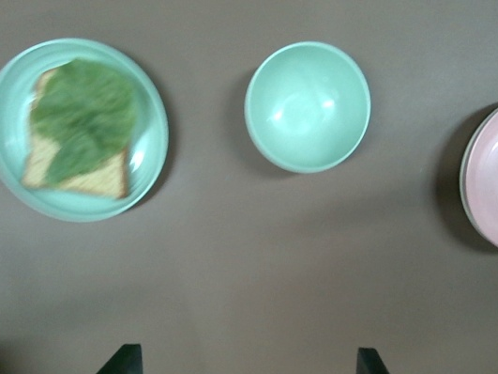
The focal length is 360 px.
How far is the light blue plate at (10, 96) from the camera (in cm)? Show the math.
Real size ≈ 20.7 cm
Edge pixels: (12, 192), (138, 66)
Size in the image = √((138 − 12)² + (192 − 66)²) = 178 px
Distance from the camera = focal length × real size ÷ size in the image = 360 × 20.7 ÷ 178 = 41.9 cm
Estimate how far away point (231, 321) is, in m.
0.485
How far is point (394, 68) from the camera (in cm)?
43.9
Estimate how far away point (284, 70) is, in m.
0.408
